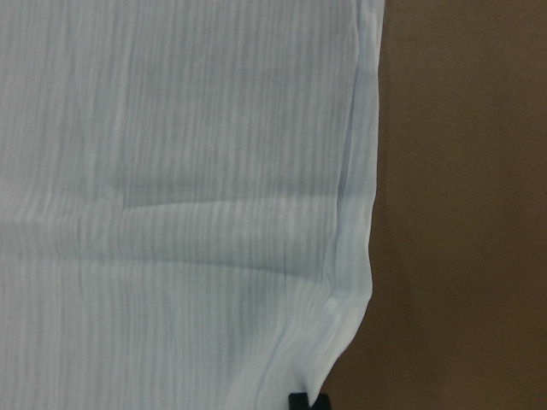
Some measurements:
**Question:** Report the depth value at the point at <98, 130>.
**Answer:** Maybe 20.7 cm.

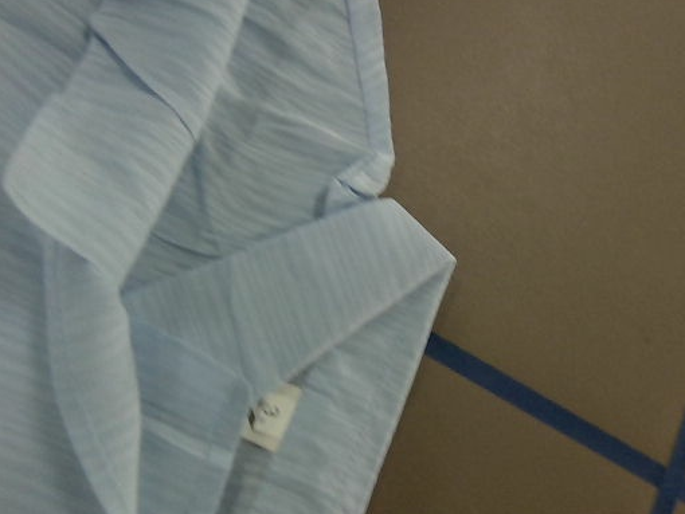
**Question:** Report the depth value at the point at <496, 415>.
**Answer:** Maybe 25.9 cm.

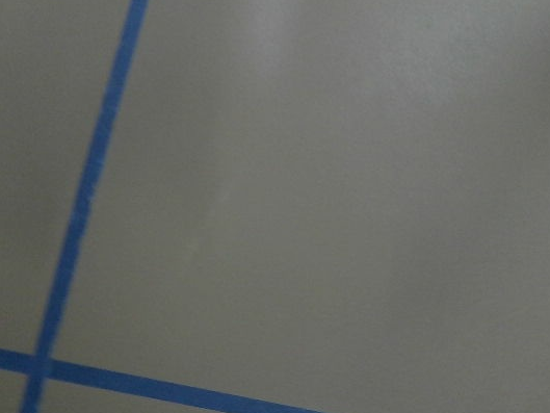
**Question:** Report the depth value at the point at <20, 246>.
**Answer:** Maybe 25.9 cm.

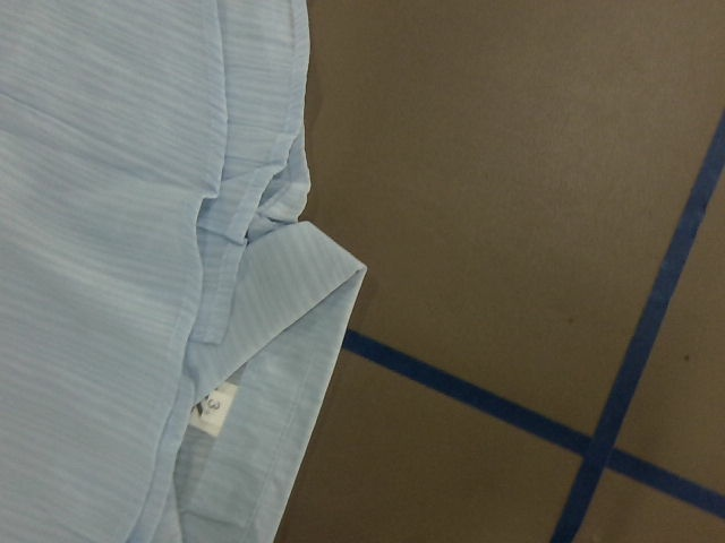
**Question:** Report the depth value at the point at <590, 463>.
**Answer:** Maybe 23.9 cm.

